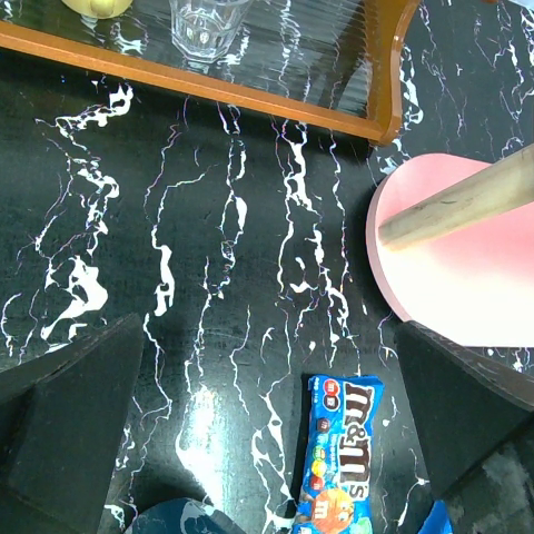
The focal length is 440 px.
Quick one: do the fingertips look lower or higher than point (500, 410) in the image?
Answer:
In the image, the fingertips appear higher than point (500, 410).
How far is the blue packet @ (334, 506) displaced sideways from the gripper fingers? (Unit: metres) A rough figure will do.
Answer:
Just about 0.04 m right.
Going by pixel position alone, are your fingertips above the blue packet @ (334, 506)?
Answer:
Yes.
